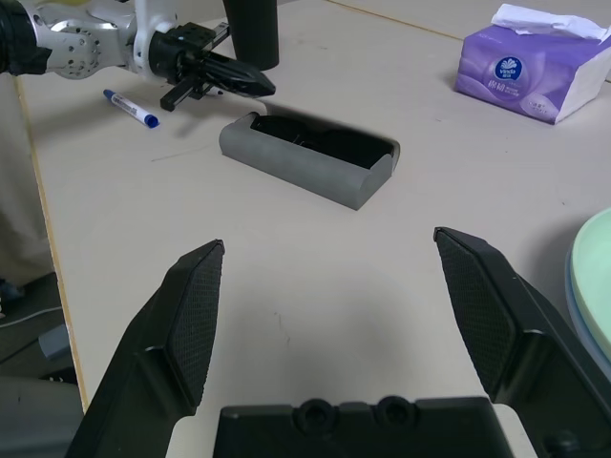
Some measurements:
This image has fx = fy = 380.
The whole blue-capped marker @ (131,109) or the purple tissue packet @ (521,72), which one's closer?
purple tissue packet
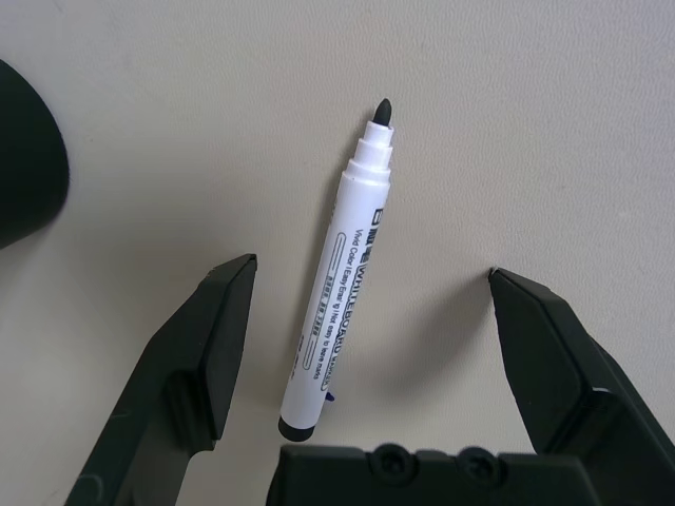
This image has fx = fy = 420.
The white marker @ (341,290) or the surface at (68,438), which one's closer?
white marker @ (341,290)
